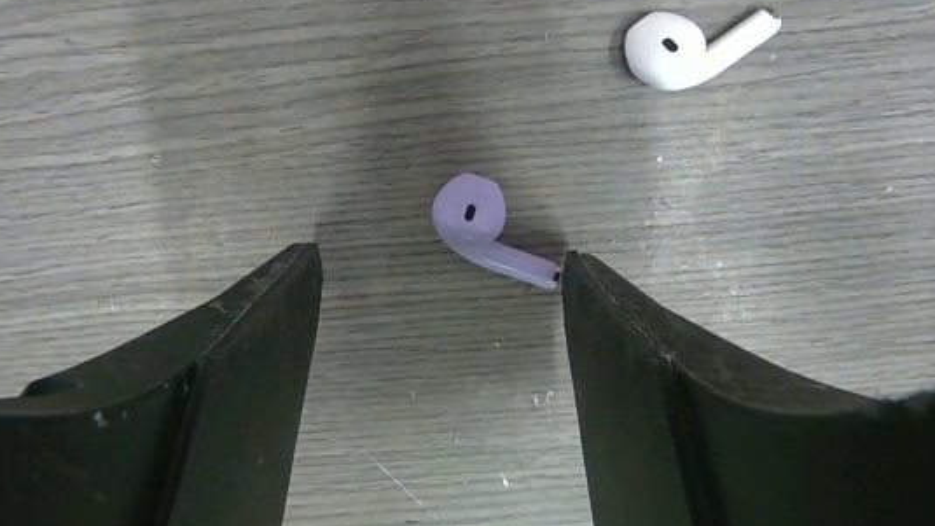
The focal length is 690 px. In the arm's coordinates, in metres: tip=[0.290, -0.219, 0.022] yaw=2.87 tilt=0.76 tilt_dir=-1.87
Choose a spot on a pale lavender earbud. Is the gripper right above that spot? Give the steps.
Pale lavender earbud: at (469, 208)
Spot straight below the gripper: (436, 258)
Gap right in the picture ≈ 0.007 m
Gap up in the picture ≈ 0.012 m
Picture right, in the arm's axes = (cos(yaw), sin(yaw)) = (cos(2.87), sin(2.87)) = (-0.963, 0.268)
Picture up, in the arm's axes = (-sin(yaw), cos(yaw)) = (-0.268, -0.963)
Move = gap right × picture right + gap up × picture up = 0.007 × (-0.963, 0.268) + 0.012 × (-0.268, -0.963) = (-0.010, -0.010) m
New position = tip + move = (0.290, -0.219) + (-0.010, -0.010) = (0.280, -0.229) m
Distance to move = √((-0.010)² + (-0.010)²) = 0.014 m
Lined up (within 0.02 m)? 0.014 < 0.02, so yes
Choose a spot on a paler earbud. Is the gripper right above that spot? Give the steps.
Paler earbud: at (670, 56)
Spot straight below the gripper: (436, 258)
Gap right in the picture ≈ 0.046 m
Gap up in the picture ≈ 0.045 m
Picture right, in the arm's axes = (cos(yaw), sin(yaw)) = (cos(2.87), sin(2.87)) = (-0.963, 0.268)
Picture up, in the arm's axes = (-sin(yaw), cos(yaw)) = (-0.268, -0.963)
Move = gap right × picture right + gap up × picture up = 0.046 × (-0.963, 0.268) + 0.045 × (-0.268, -0.963) = (-0.056, -0.031) m
New position = tip + move = (0.290, -0.219) + (-0.056, -0.031) = (0.234, -0.250) m
Distance to move = √((-0.056)² + (-0.031)²) = 0.064 m
Lined up (within 0.02 m)? 0.064 ≥ 0.02, so no
